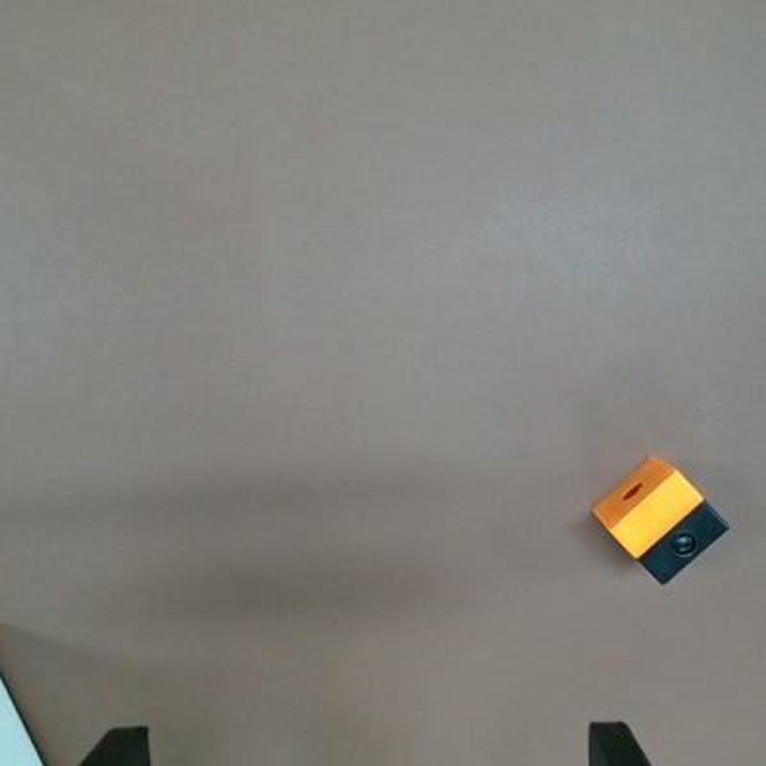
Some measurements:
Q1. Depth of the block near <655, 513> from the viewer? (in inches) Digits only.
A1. 22.8

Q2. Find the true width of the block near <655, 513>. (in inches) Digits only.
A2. 3.4

